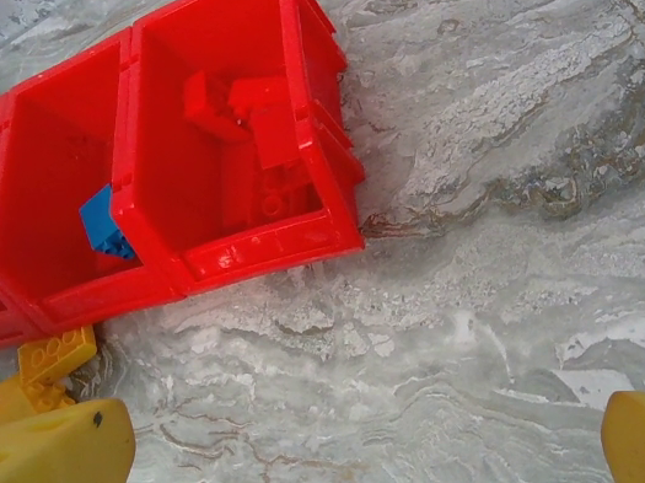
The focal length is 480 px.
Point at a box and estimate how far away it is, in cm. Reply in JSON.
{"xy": [240, 172], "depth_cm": 33.8}
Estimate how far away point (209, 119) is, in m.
0.319
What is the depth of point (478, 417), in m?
0.237
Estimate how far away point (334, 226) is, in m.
0.251
